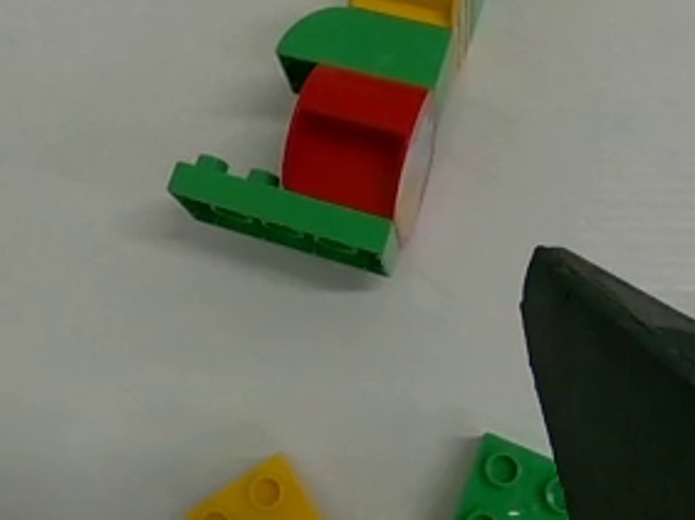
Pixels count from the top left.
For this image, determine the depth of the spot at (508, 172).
Approx. 30.7 cm.
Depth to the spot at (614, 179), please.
Approx. 30.3 cm.
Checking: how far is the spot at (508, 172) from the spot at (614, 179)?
Approx. 3.2 cm.
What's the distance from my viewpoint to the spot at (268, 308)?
Approx. 30.4 cm.
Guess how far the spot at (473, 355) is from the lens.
Approx. 29.4 cm.
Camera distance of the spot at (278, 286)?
Approx. 30.5 cm.
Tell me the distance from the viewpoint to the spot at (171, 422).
Approx. 29.8 cm.
